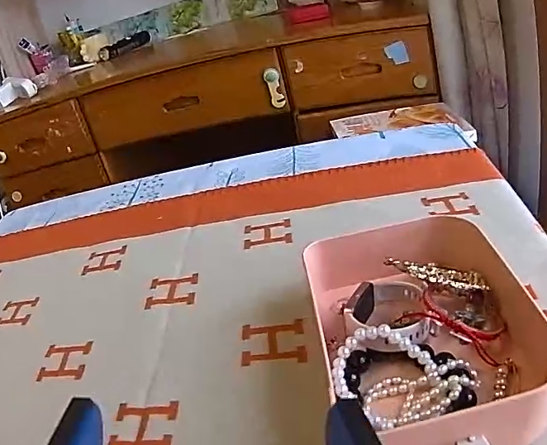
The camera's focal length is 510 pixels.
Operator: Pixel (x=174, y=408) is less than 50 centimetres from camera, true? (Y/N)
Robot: Y
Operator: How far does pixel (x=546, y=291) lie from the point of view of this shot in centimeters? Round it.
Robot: about 33 centimetres
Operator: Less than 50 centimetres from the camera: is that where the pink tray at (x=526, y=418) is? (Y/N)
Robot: Y
